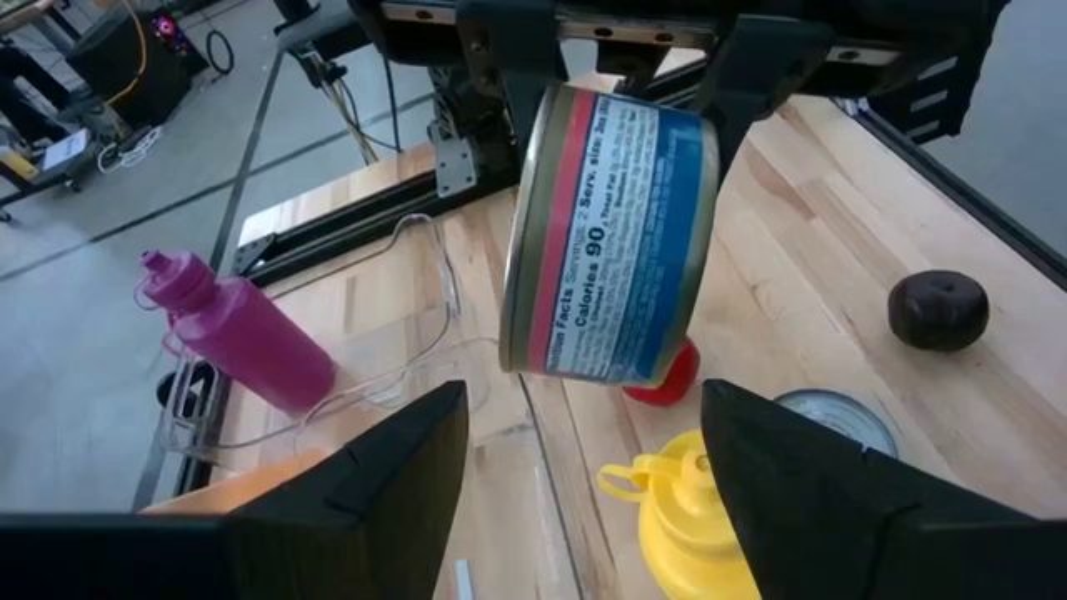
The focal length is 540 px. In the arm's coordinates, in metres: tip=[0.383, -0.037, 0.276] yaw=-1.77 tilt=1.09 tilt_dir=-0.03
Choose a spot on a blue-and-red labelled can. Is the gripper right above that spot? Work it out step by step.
Blue-and-red labelled can: at (621, 169)
Going straight down, the gripper lands at: (681, 581)
Offset right in the picture ≈ 0.016 m (as if seen from straight overhead; perspective puts the point's pixel left of the landing spot)
Offset up in the picture ≈ 0.049 m
Picture right, in the arm's axes = (cos(yaw), sin(yaw)) = (cos(-1.77), sin(-1.77)) = (-0.198, -0.980)
Picture up, in the arm's axes = (-sin(yaw), cos(yaw)) = (0.980, -0.198)
Move = offset right × picture right + offset up × picture up = 0.016 × (-0.198, -0.980) + 0.049 × (0.980, -0.198) = (0.045, -0.025) m
Goal = tip + move = (0.383, -0.037) + (0.045, -0.025) = (0.428, -0.062) m
Length of the move = √(0.045² + (-0.025)²) = 0.051 m
Lined up (within 0.02 m)? 0.051 ≥ 0.02, so no
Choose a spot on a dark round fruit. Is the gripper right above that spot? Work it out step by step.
Dark round fruit: at (939, 300)
Going straight down, the gripper lands at: (681, 581)
Offset right in the picture ≈ 0.187 m
Offset up in the picture ≈ 0.174 m
Picture right, in the arm's axes = (cos(yaw), sin(yaw)) = (cos(-1.77), sin(-1.77)) = (-0.198, -0.980)
Picture up, in the arm's axes = (-sin(yaw), cos(yaw)) = (0.980, -0.198)
Move = offset right × picture right + offset up × picture up = 0.187 × (-0.198, -0.980) + 0.174 × (0.980, -0.198) = (0.133, -0.218) m
Goal = tip + move = (0.383, -0.037) + (0.133, -0.218) = (0.516, -0.255) m
Length of the move = √(0.133² + (-0.218)²) = 0.255 m
Lined up (within 0.02 m)? 0.255 ≥ 0.02, so no
